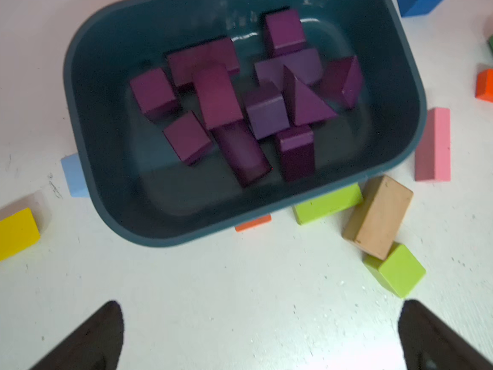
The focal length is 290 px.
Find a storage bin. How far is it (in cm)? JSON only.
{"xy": [112, 52], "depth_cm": 23.0}
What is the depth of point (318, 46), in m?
0.274
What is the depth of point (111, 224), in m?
0.181
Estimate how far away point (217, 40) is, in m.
0.253
